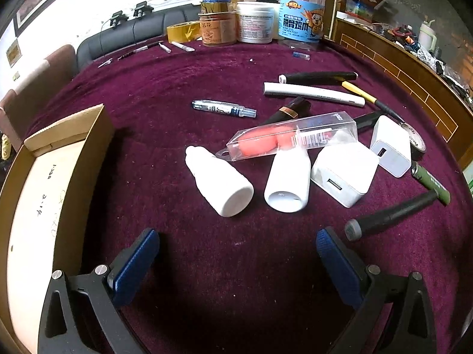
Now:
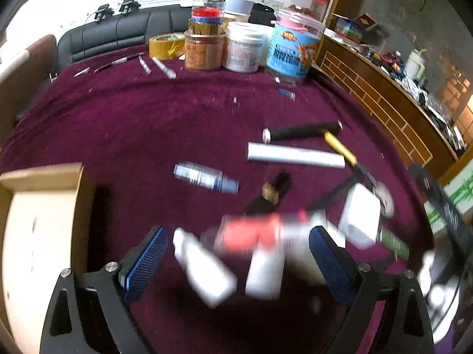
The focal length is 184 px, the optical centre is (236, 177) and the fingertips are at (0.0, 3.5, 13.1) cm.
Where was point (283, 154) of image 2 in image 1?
[300, 90]
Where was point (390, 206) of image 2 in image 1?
[422, 144]
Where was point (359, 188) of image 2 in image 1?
[384, 118]
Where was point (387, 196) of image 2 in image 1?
[416, 135]
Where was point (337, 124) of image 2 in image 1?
[354, 73]
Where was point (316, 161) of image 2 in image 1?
[335, 97]
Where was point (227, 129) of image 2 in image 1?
[243, 79]
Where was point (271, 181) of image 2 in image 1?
[289, 105]
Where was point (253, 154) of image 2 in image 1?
[270, 89]
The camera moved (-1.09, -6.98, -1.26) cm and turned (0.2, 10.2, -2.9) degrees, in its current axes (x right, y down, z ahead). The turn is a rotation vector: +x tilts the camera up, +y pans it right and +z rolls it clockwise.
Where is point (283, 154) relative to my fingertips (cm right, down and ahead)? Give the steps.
Same point in image 1: (300, 90)
Lens distortion: too large to triangulate
Depth by eye ≈ 21.2 cm
Right of the camera ≈ 5.6 cm
Down from the camera ≈ -2.7 cm
Offset = (right, down, depth) − fingertips = (5.6, -2.7, 21.2) − (0.0, 3.5, 13.1) = (5.6, -6.2, 8.1) cm
If I closed now, would that point be between the fingertips? no
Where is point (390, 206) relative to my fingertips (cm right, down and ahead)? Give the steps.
Same point in image 1: (422, 144)
Lens distortion: too large to triangulate
Depth by eye ≈ 19.5 cm
Right of the camera ≈ 22.4 cm
Down from the camera ≈ 4.2 cm
Offset = (right, down, depth) − fingertips = (22.4, 4.2, 19.5) − (0.0, 3.5, 13.1) = (22.4, 0.7, 6.4) cm
If I closed now, would that point be between the fingertips? no
